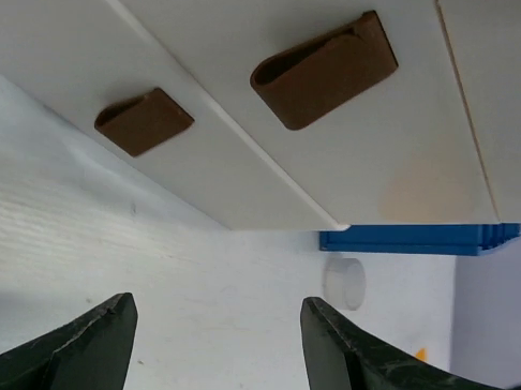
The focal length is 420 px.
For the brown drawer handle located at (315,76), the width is 2.0cm.
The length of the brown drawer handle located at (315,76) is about 3.6cm.
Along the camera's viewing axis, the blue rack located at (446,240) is 31.1cm out.
